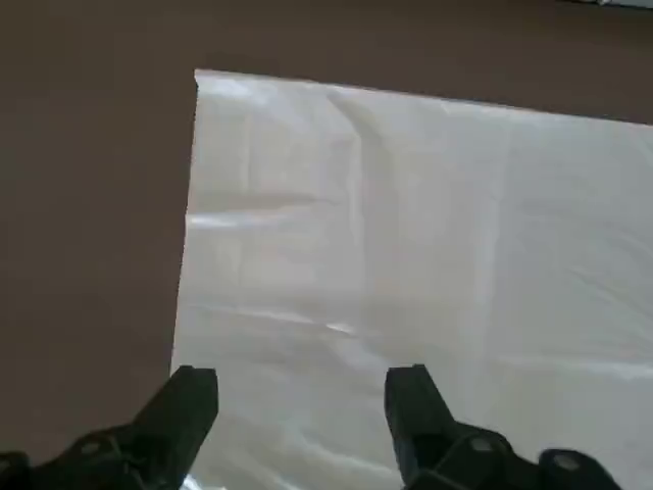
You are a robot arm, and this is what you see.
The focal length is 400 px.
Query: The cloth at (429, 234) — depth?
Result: 58.1cm
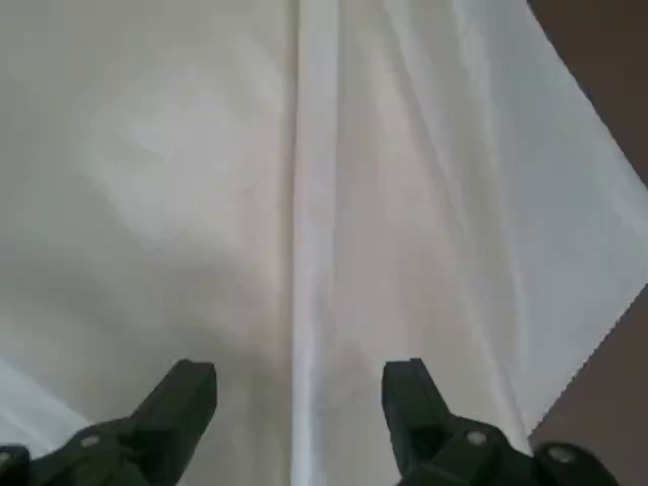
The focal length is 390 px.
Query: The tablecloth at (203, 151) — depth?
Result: 19.8cm
